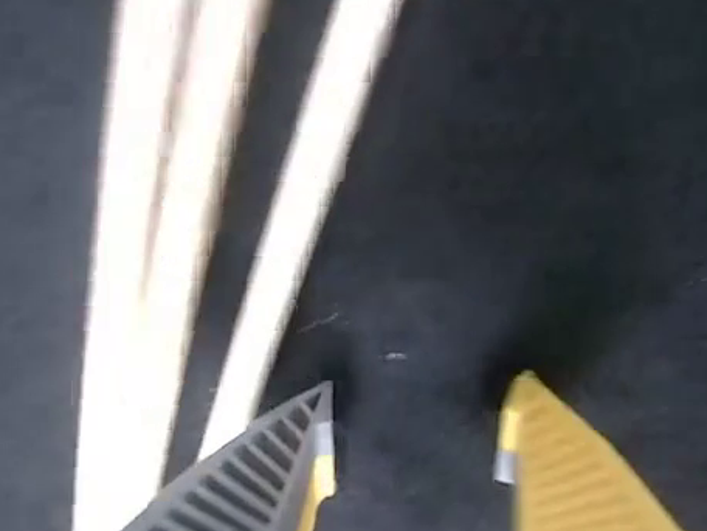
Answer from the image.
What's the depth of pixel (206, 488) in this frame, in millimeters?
Depth: 104 millimeters.
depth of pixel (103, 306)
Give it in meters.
Close to 0.133 meters.
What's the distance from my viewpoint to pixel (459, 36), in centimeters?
Depth: 10.7 centimeters.
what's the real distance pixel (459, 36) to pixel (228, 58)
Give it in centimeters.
Close to 3.5 centimeters.
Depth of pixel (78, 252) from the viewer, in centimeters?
Pixel (78, 252) sits about 12.8 centimeters away.
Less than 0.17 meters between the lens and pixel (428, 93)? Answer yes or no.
yes
